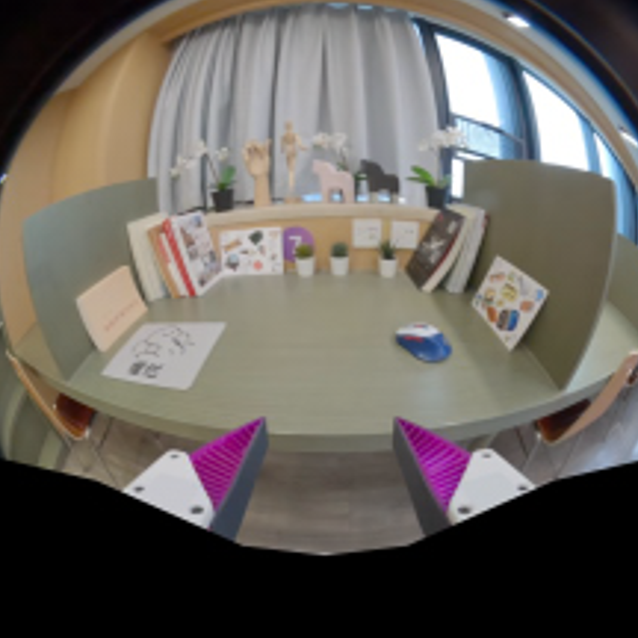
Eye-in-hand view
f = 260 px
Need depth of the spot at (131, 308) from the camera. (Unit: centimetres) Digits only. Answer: 57.7
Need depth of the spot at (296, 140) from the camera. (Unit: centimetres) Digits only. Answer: 75.3
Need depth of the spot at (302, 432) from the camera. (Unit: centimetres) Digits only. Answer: 31.1
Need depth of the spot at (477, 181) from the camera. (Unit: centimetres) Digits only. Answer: 55.4
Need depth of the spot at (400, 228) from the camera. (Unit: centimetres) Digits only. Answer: 74.3
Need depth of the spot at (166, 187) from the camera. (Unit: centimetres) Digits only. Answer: 95.9
